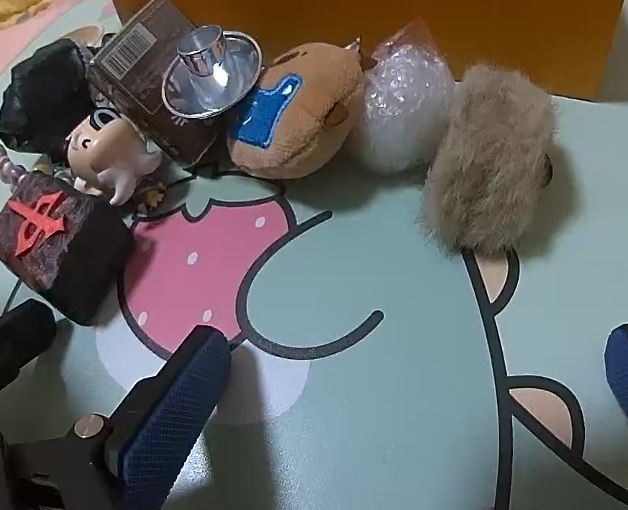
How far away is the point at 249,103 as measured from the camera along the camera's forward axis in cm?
13.3

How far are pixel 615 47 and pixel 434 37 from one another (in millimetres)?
111

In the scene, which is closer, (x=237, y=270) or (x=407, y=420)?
(x=407, y=420)

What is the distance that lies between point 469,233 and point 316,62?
0.07m

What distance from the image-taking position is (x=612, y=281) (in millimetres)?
111

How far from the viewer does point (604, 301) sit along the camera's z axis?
4.28 inches

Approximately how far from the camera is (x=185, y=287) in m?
0.14

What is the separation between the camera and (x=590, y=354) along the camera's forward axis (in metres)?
0.10

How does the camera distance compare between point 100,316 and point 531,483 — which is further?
point 100,316

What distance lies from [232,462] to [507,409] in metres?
0.07

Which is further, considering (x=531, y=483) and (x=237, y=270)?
(x=237, y=270)

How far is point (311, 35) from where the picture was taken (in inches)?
6.96

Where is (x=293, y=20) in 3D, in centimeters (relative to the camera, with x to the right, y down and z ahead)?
(-1.3, -10.0, 17.3)

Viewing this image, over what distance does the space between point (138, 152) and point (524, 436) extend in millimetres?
151

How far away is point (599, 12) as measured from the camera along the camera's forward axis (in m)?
0.12

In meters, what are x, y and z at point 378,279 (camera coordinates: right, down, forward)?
(0.019, 0.007, 0.129)

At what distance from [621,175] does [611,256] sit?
38 millimetres

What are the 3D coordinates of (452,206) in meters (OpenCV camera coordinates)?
(0.036, -0.013, 0.112)

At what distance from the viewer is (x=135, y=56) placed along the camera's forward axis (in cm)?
14.3

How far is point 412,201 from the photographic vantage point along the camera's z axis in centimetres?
14.1

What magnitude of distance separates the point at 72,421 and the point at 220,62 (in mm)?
127
